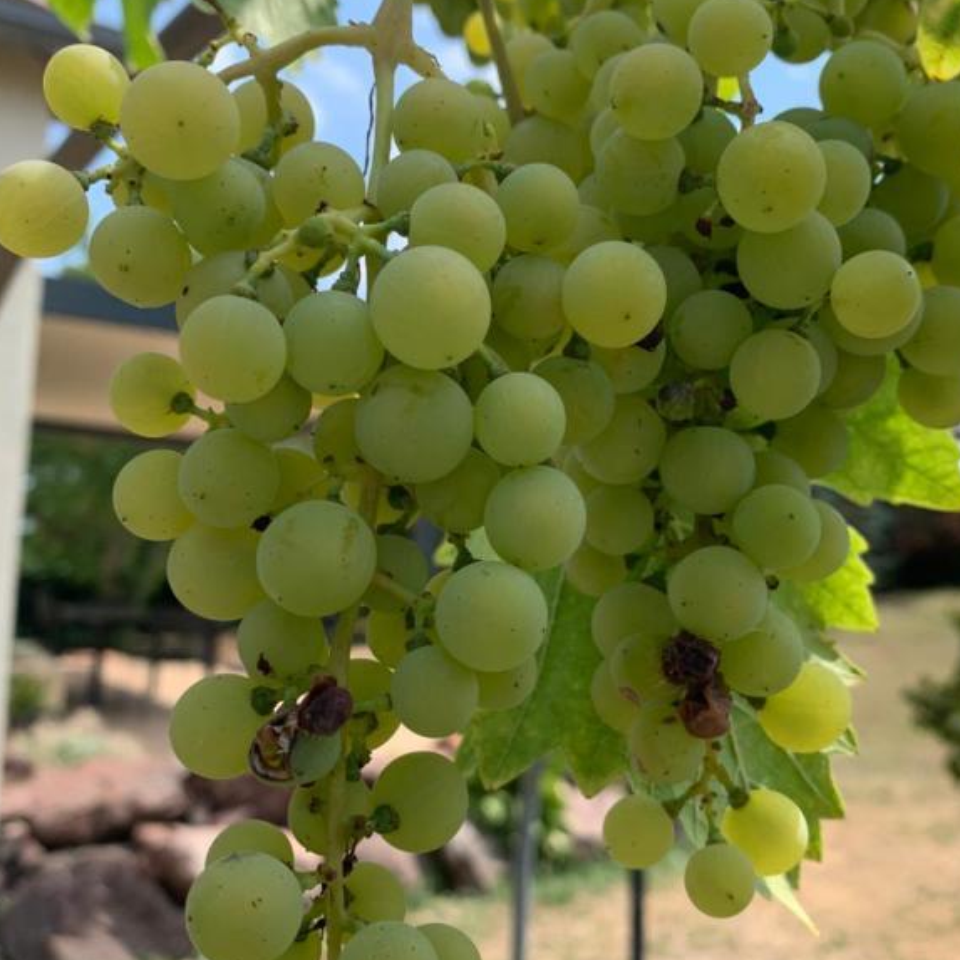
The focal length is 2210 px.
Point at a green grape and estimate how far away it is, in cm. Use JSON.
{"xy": [180, 119], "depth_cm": 31.1}
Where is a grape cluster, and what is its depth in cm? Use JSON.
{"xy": [518, 429], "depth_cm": 30.2}
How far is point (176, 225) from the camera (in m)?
0.332
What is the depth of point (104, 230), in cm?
32.3
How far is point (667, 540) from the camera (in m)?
0.348
